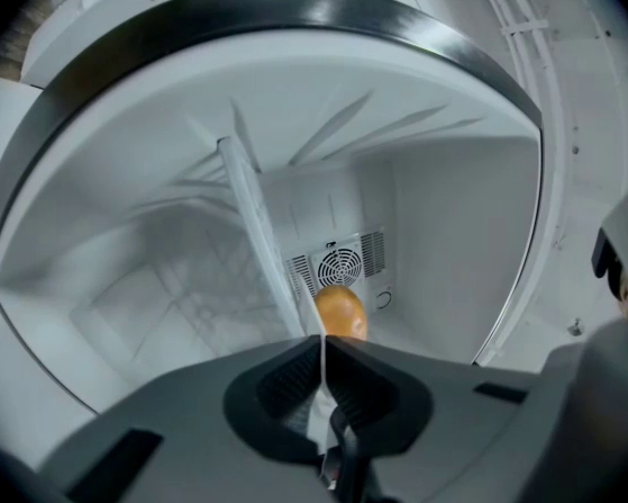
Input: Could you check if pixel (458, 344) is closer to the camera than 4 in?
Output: No
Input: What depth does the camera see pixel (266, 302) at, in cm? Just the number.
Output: 28.0
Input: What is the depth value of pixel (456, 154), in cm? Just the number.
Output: 14.2
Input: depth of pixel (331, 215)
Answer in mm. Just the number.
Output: 256
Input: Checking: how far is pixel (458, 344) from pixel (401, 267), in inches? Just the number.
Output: 7.1
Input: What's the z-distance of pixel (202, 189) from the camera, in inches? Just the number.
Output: 5.8
